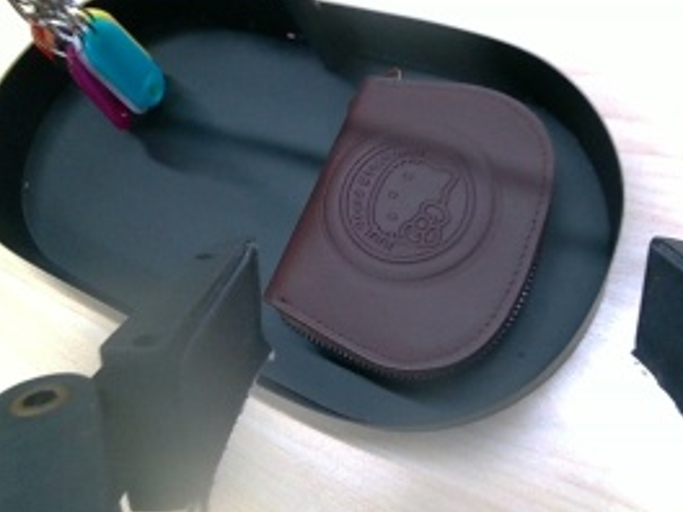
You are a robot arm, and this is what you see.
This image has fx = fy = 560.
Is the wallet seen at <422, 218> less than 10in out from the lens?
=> Yes.
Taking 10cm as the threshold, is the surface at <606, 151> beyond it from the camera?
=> Yes.
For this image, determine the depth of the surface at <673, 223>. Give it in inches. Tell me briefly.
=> The camera is separated from the surface at <673, 223> by 7.6in.
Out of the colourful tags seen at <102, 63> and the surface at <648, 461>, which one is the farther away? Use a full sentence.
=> For the colourful tags seen at <102, 63> versus the surface at <648, 461>, the deeper object is the colourful tags seen at <102, 63>.
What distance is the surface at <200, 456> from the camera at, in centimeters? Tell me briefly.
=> Measured from the camera, the surface at <200, 456> is 8.0cm away.
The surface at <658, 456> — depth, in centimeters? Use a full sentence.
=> From the viewpoint of this photo, the surface at <658, 456> is 17.0cm away.
